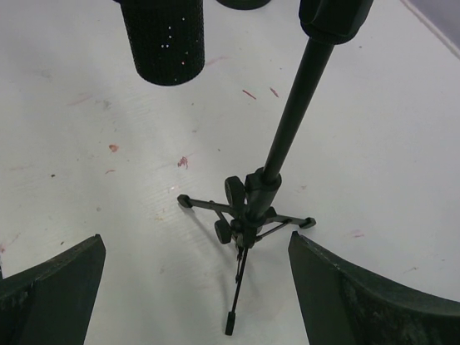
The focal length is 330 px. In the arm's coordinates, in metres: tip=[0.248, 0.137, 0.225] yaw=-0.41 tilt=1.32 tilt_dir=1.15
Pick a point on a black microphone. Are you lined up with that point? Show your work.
Black microphone: pixel (165, 28)
Where the gripper would land if lowered vertically: (195, 308)
Error right in the picture ≈ -0.014 m
Error up in the picture ≈ 0.077 m
Picture right, in the arm's axes = (cos(yaw), sin(yaw)) = (cos(-0.41), sin(-0.41)) = (0.917, -0.399)
Picture up, in the arm's axes = (-sin(yaw), cos(yaw)) = (0.399, 0.917)
Move = error right × picture right + error up × picture up = -0.014 × (0.917, -0.399) + 0.077 × (0.399, 0.917) = (0.018, 0.076) m
Goal = tip + move = (0.248, 0.137) + (0.018, 0.076) = (0.266, 0.213) m
Distance to move = √(0.018² + 0.076²) = 0.078 m
Lined up (within 0.02 m)? 0.078 ≥ 0.02, so no
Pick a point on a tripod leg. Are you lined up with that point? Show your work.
Tripod leg: pixel (232, 315)
Where the gripper would land if lowered vertically: (195, 308)
Error right in the picture ≈ 0.037 m
Error up in the picture ≈ -0.008 m
Picture right, in the arm's axes = (cos(yaw), sin(yaw)) = (cos(-0.41), sin(-0.41)) = (0.917, -0.399)
Picture up, in the arm's axes = (-sin(yaw), cos(yaw)) = (0.399, 0.917)
Move = error right × picture right + error up × picture up = 0.037 × (0.917, -0.399) + (-0.008) × (0.399, 0.917) = (0.031, -0.022) m
Goal = tip + move = (0.248, 0.137) + (0.031, -0.022) = (0.279, 0.115) m
Distance to move = √(0.031² + (-0.022)²) = 0.038 m
Lined up (within 0.02 m)? 0.038 ≥ 0.02, so no
